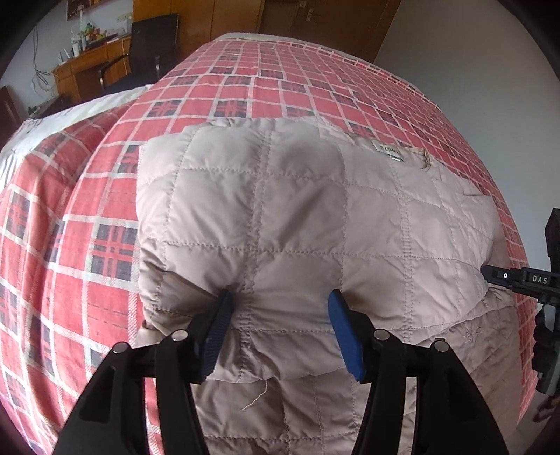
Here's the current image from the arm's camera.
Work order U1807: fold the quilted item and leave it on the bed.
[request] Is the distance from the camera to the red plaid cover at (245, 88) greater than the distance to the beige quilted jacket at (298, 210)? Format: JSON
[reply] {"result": true}
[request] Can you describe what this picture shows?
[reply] A puffy, light grey-beige quilted item lies on a red plaid cover, with black gripper fingers reaching in from the bottom and another black gripper at the right edge.
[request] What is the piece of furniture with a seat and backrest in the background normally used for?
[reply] It is normally used for sitting on.
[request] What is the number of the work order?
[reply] U1807
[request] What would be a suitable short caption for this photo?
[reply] Black robot grippers near a quilted item on a plaid-covered bed.
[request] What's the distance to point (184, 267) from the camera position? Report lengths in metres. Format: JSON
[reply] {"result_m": 0.112}
